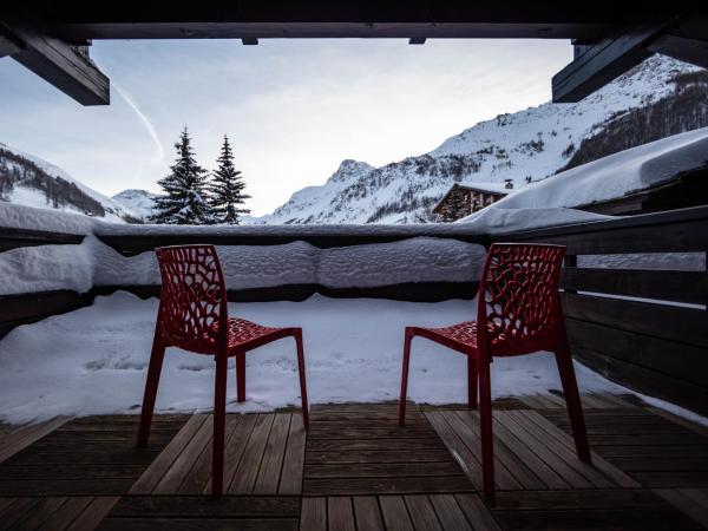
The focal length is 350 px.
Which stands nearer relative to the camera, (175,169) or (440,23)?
(440,23)

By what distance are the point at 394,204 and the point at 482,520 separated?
7460 centimetres

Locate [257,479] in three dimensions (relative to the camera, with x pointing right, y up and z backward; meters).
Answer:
(-0.38, -0.86, -1.40)

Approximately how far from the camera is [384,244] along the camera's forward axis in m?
3.78

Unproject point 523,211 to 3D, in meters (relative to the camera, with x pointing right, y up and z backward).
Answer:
(1.67, 0.53, -3.47)

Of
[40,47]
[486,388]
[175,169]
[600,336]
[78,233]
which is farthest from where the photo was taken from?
[175,169]

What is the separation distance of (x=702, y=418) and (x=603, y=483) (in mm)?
961

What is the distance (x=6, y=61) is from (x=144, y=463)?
2429mm

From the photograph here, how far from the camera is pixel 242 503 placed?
4.16 feet

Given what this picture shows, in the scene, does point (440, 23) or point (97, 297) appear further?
point (97, 297)

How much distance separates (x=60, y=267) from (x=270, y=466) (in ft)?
9.63

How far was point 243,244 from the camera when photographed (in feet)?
12.3

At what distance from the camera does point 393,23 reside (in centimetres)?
217

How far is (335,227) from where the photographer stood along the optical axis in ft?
12.2

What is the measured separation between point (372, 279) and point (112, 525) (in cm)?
285

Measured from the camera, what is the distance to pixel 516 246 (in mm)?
1368

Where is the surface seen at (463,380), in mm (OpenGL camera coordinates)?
(775, -817, -2492)

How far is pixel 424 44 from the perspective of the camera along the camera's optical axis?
2.42 m

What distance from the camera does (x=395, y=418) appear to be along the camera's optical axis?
76.5 inches

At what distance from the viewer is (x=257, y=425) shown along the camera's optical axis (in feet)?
6.08

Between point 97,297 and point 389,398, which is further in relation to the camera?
point 97,297

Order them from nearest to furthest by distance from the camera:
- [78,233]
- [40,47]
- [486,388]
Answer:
[486,388] < [40,47] < [78,233]

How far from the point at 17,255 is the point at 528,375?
4000 millimetres
